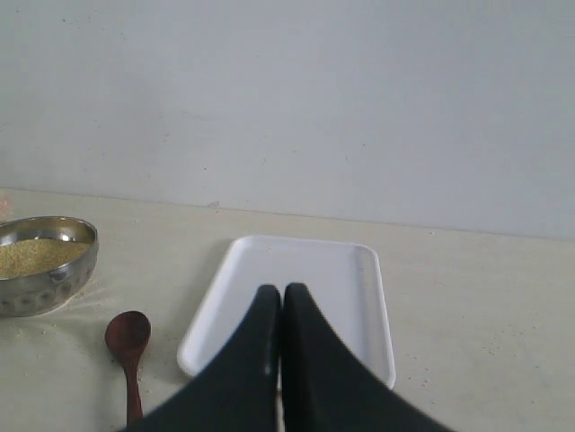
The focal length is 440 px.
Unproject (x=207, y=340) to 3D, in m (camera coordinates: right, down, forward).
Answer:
(-0.076, 0.140, 0.434)

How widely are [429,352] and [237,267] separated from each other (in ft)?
0.798

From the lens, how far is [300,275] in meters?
0.544

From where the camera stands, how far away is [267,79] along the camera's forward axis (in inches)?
24.31

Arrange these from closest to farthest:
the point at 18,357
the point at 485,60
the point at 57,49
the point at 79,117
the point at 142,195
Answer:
the point at 18,357 → the point at 485,60 → the point at 57,49 → the point at 79,117 → the point at 142,195

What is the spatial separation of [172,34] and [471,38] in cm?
39.0

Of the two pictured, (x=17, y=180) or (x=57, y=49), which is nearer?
(x=57, y=49)

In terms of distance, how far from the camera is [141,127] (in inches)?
26.85

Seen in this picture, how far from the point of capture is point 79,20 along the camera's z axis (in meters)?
0.623

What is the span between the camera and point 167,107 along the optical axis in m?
0.661

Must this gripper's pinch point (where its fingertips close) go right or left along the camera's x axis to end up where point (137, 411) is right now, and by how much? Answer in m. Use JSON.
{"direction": "left", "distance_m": 0.115}

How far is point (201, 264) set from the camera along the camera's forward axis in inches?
22.24

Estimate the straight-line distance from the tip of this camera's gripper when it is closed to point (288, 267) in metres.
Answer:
0.444

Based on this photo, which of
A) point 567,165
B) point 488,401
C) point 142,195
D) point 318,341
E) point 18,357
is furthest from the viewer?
point 142,195

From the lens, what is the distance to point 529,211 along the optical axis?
0.644 meters

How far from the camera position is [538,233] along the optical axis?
2.157 ft

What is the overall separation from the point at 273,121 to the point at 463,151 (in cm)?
27.0

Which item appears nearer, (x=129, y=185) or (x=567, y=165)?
(x=567, y=165)

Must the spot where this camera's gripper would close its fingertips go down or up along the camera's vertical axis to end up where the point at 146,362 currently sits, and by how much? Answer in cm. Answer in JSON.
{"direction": "down", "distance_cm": 11.8}

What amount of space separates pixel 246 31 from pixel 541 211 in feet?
1.595

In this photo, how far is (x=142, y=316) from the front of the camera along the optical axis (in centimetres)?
44.3

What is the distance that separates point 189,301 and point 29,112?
1.437ft

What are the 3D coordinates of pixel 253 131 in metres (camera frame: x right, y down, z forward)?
(-0.047, -0.097, 0.657)

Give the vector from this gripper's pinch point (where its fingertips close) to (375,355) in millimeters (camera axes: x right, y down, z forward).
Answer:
(86, 118, 302)

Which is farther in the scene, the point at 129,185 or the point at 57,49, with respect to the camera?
the point at 129,185

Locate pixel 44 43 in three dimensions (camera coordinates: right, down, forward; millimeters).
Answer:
(-348, -221, 646)

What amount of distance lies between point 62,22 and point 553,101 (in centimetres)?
67.0
